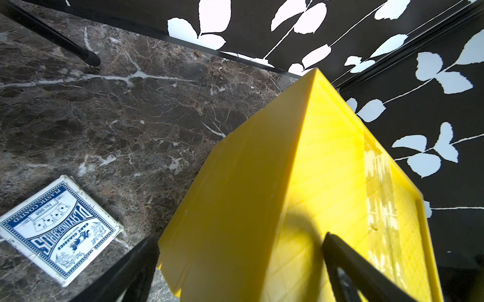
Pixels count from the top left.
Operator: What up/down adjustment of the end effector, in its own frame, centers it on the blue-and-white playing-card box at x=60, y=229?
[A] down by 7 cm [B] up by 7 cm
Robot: [A]
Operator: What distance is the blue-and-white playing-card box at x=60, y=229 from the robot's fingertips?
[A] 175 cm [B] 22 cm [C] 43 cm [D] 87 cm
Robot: [B]
